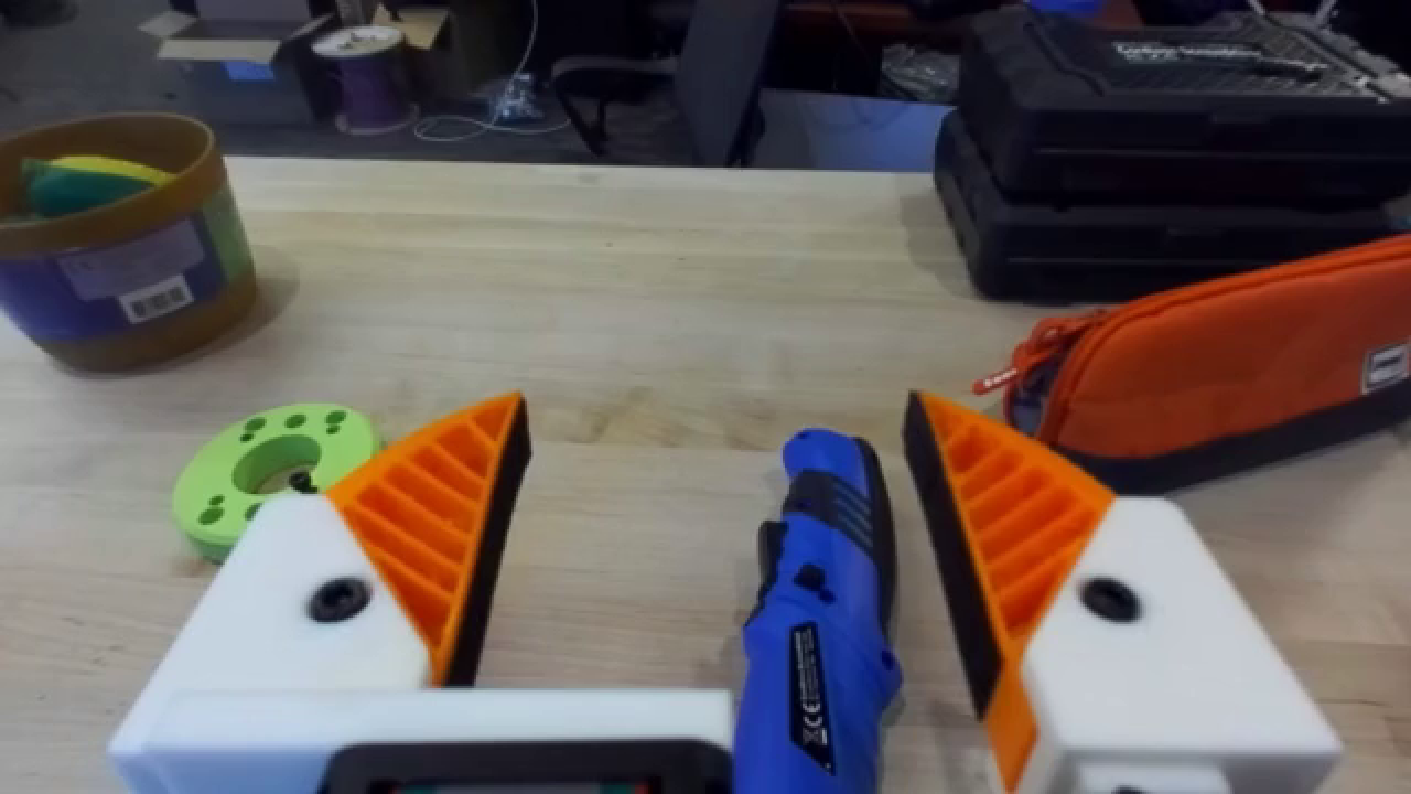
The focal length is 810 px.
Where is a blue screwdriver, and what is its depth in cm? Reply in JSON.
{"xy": [812, 618], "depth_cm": 28.1}
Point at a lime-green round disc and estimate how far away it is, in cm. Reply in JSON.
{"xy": [265, 468], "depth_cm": 38.6}
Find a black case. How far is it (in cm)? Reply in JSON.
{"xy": [1191, 144], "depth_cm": 43.7}
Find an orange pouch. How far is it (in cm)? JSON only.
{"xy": [1235, 365], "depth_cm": 34.9}
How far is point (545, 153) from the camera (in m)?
2.74
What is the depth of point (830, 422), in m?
0.42
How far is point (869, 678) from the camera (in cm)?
27.2
